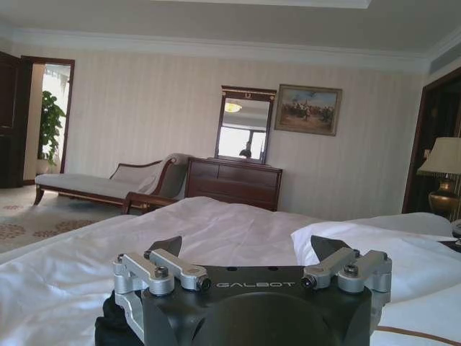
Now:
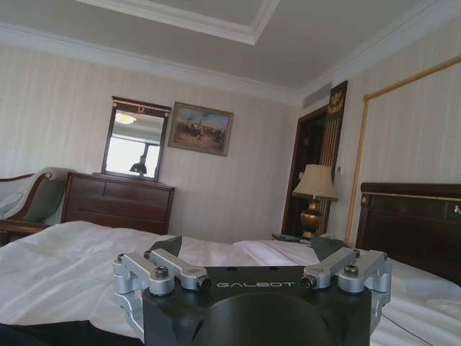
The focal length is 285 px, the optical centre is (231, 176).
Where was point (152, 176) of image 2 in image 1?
[260, 159]
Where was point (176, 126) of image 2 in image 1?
[282, 108]
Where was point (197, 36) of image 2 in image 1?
[302, 11]
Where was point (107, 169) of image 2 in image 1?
[219, 153]
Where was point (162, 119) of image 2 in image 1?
[268, 103]
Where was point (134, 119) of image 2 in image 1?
[240, 107]
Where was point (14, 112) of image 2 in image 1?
[146, 109]
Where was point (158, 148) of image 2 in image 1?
[262, 133]
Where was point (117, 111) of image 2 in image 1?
[226, 99]
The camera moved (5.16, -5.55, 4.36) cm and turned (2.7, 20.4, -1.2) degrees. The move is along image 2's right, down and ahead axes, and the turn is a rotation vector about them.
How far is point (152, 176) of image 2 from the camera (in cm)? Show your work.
In image 1: (260, 159)
Lens distortion: small
Without the rotation = (260, 159) rotated by (-2.7, -20.4, 1.2) degrees = (157, 172)
Shift in x = 157 - 152 = 5 px, too small to triangulate
Depth ~ 352.8 cm
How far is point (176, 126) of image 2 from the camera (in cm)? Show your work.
In image 1: (282, 108)
Lens distortion: small
Without the rotation = (282, 108) rotated by (-2.7, -20.4, 1.2) degrees = (181, 122)
Shift in x = 181 - 176 = 5 px, too small to triangulate
Depth ~ 360.4 cm
